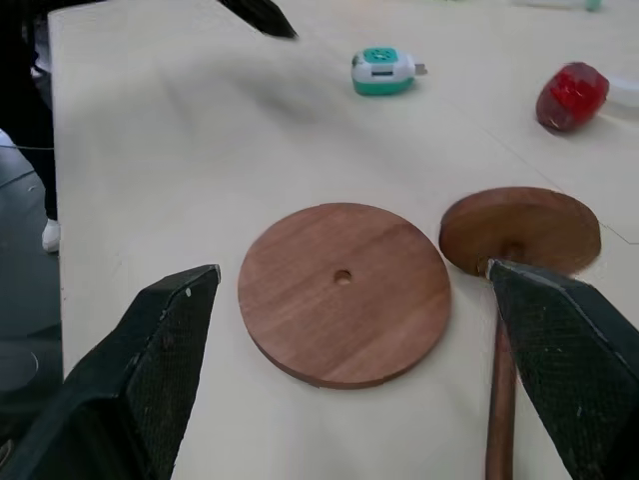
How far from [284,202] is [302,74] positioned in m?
0.217

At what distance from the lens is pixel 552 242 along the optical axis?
0.724ft

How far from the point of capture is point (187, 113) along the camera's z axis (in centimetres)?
41.7

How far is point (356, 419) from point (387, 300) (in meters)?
0.074

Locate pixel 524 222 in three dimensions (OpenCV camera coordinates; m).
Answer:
(0.114, -0.010, 0.214)

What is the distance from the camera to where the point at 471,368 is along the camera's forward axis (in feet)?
0.760

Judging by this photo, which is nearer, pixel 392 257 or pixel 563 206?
pixel 563 206

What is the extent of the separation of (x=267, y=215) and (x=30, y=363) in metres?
0.281

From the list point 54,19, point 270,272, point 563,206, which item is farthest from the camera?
point 54,19

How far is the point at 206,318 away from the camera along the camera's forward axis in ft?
0.302

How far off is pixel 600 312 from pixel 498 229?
166 mm

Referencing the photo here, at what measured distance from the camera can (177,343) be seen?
73 mm

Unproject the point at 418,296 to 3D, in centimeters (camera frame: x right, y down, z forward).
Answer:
(6.6, 3.5, 25.4)

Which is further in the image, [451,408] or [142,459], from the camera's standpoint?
[451,408]

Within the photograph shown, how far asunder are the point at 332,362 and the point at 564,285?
16.9cm

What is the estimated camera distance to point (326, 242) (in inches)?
11.16

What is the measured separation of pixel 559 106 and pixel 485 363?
0.272 meters

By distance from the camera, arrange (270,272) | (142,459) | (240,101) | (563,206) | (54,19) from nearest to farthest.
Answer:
(142,459) → (563,206) → (270,272) → (240,101) → (54,19)

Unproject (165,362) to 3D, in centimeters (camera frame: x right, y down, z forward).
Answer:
(-2.6, 2.1, 6.8)

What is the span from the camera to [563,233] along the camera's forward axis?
8.38 inches

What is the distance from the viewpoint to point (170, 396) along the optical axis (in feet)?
0.229

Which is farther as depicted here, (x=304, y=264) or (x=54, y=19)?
(x=54, y=19)

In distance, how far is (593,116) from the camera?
0.370 meters
